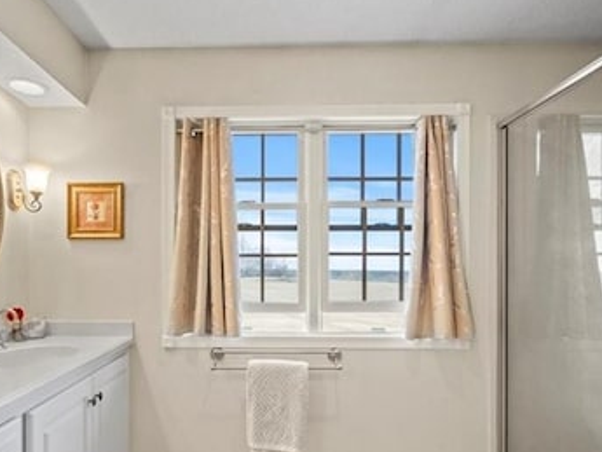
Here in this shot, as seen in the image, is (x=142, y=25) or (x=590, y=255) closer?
(x=590, y=255)

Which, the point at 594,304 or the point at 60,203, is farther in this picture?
the point at 60,203

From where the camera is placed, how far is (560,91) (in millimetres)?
2215

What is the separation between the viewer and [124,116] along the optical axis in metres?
2.66

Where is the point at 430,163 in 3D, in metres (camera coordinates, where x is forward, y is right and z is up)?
(2.66, 0.65, 0.32)

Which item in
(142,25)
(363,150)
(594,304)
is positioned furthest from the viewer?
(363,150)

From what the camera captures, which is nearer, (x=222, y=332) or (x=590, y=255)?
(x=590, y=255)

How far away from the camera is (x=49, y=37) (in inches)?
86.6

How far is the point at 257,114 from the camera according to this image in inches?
105

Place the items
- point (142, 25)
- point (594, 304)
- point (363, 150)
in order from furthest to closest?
point (363, 150) → point (142, 25) → point (594, 304)

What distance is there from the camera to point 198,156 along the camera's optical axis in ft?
8.69

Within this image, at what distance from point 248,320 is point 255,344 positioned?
224mm

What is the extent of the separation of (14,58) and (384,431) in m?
2.50

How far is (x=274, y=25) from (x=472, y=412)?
87.6 inches

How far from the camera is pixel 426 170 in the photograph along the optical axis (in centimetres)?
267

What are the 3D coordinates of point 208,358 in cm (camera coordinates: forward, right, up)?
(256, -51, -72)

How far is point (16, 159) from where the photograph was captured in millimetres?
2468

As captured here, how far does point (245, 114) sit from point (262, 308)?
1.07m

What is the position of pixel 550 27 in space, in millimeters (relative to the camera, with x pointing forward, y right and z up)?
(2628, 1205, 964)

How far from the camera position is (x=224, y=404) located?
2549 millimetres

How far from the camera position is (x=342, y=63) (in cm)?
274

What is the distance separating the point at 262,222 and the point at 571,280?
1495 millimetres

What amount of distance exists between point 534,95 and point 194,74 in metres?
1.81
